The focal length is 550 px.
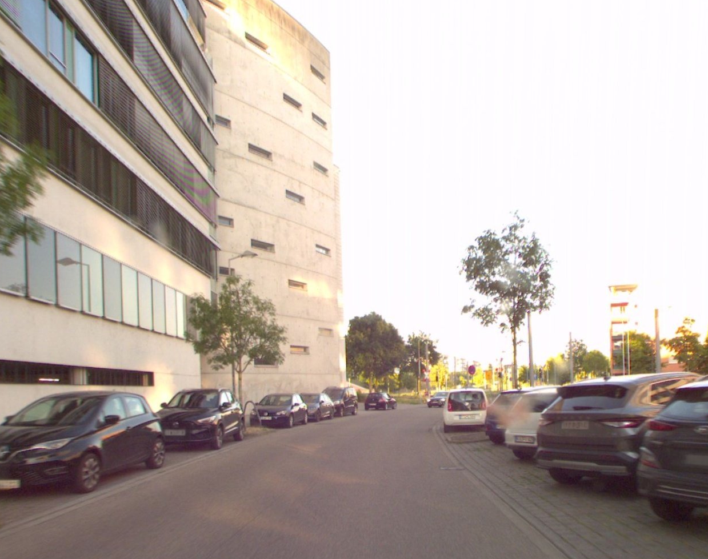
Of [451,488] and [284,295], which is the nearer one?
[451,488]

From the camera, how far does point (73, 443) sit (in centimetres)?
830

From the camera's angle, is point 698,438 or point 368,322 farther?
point 368,322

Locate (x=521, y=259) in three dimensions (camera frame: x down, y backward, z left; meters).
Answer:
(-0.56, -17.04, -5.11)

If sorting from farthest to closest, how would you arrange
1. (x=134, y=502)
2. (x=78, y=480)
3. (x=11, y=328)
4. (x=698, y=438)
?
(x=11, y=328) > (x=78, y=480) > (x=134, y=502) > (x=698, y=438)

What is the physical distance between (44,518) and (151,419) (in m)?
4.05

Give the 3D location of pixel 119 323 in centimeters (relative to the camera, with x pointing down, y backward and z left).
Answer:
(165, -2078, 857)

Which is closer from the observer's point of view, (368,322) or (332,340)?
(332,340)

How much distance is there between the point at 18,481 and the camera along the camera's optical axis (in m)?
7.50

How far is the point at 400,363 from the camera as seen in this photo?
250ft

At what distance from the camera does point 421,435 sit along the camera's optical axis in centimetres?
1774

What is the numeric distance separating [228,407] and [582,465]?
10.7 m

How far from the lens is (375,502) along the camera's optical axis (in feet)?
23.8

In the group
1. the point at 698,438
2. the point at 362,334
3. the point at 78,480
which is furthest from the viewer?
the point at 362,334

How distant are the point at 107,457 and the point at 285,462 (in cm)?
389

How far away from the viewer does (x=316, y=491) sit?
8.25 m

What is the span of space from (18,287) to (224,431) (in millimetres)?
6514

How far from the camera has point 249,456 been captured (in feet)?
42.4

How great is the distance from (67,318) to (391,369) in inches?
2152

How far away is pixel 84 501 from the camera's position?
7655mm

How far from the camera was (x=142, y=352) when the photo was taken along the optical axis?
22424 mm

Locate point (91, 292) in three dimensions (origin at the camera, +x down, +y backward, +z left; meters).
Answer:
(0.50, -18.84, 8.60)

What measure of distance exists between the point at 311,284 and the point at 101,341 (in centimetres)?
2326
